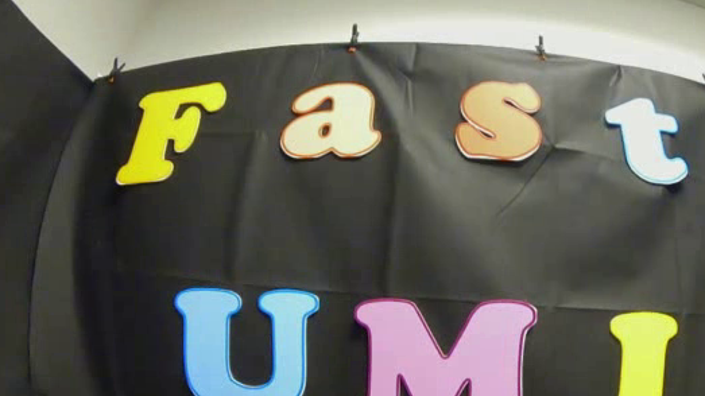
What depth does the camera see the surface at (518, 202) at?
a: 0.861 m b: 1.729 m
a

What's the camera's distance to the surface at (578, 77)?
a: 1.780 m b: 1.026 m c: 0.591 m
b

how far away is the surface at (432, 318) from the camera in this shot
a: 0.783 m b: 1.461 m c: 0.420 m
a

